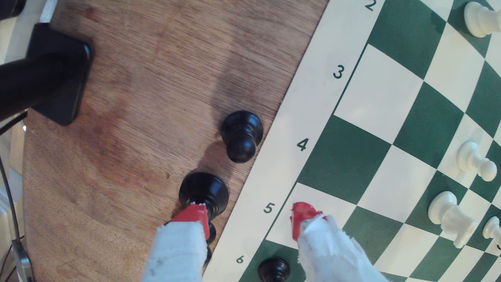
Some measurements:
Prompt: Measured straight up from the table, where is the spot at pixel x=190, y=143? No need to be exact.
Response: 0 cm

